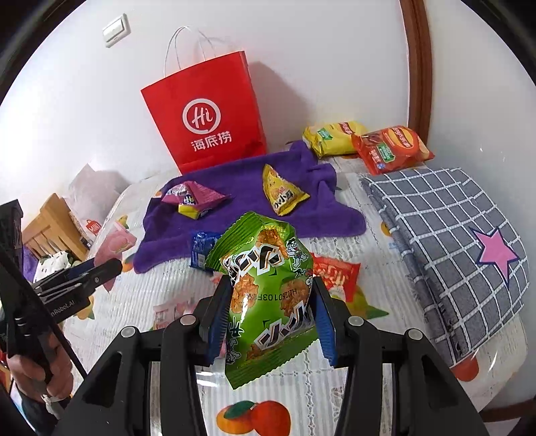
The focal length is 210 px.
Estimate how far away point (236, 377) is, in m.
0.09
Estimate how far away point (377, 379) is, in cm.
4.4
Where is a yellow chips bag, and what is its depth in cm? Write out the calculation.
Location: (283, 196)
Endpoints: (270, 203), (287, 181)
Size in pixels = sqrt((287 - 270)**2 + (203 - 181)**2) = 28 px
Physical size ~ 4.6 cm
Distance = focal length * physical size / size in pixels = 210 * 4.6 / 28 = 34.5 cm
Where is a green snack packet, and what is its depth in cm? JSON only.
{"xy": [268, 267], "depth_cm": 9.5}
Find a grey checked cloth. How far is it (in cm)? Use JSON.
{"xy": [430, 226], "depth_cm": 23.5}
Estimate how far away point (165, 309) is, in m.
0.25
